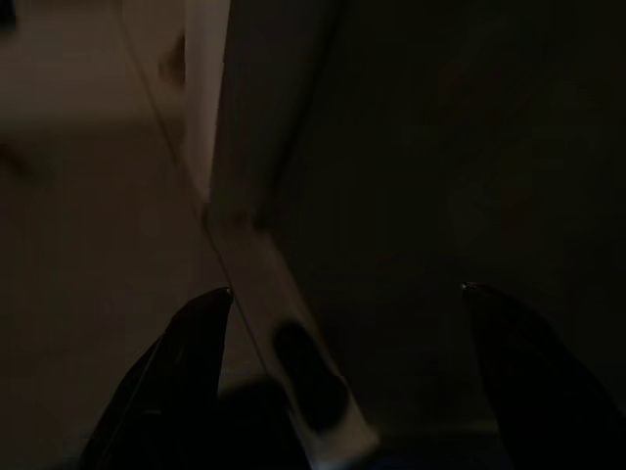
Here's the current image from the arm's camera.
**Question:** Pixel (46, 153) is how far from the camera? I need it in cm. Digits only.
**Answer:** 86.2

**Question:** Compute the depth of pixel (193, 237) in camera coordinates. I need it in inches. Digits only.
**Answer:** 32.5

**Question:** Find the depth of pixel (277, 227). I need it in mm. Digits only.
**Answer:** 814

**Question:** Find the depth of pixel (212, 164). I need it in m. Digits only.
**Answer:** 0.729

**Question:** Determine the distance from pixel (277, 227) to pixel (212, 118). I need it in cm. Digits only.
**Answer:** 26.7

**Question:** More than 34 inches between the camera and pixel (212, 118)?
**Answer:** no

